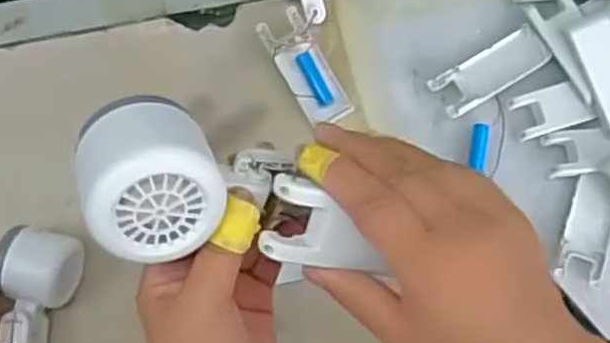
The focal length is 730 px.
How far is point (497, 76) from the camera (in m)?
0.624
